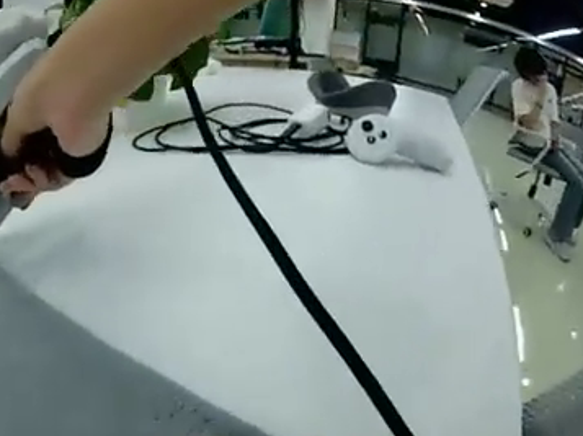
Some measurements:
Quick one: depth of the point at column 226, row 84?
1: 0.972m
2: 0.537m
1

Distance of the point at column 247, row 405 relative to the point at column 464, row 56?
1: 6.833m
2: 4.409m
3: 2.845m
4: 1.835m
1

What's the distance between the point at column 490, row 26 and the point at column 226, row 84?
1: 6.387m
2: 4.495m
1

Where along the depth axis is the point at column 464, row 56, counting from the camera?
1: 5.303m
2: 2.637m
1

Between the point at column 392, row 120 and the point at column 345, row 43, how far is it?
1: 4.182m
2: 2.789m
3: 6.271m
3

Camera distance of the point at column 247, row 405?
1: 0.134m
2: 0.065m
1

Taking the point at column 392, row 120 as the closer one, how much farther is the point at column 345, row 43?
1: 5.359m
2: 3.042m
1

